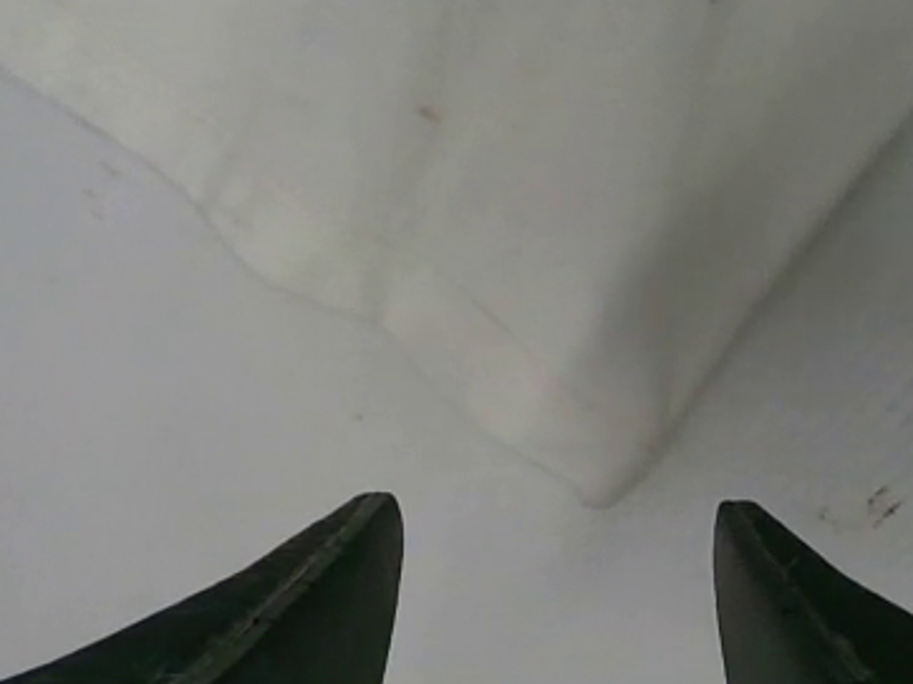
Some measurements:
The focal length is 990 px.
Identify whether the shirt near <424, 39> is left or right of the gripper in the image. Return JSON. -> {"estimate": "left"}
Along the tool's pointing axis, how far past the tip is the shirt near <424, 39>? In mm, please. Return JSON. -> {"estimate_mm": 90}
